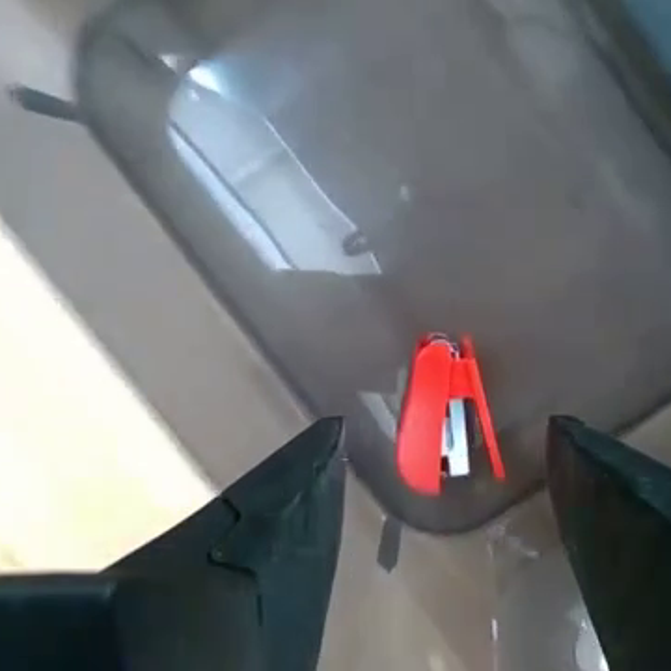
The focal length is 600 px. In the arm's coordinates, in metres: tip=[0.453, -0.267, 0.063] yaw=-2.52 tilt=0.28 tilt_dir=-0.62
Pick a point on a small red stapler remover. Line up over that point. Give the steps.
Small red stapler remover: at (446, 384)
Going straight down, the gripper lands at: (452, 399)
Error right in the image ~ -0.001 m
Error up in the image ~ 0.003 m
Image right, in the arm's axes = (cos(yaw), sin(yaw)) = (cos(-2.52), sin(-2.52)) = (-0.813, -0.582)
Image up, in the arm's axes = (-sin(yaw), cos(yaw)) = (0.582, -0.813)
Move = error right * image right + error up * image up = -0.001 * (-0.813, -0.582) + 0.003 * (0.582, -0.813) = (0.003, -0.002) m
New position = tip + move = (0.453, -0.267) + (0.003, -0.002) = (0.456, -0.269) m
Distance to move = sqrt(0.003**2 + (-0.002)**2) = 0.004 m
Already lined up (within 0.02 m)? 0.004 < 0.02, so yes
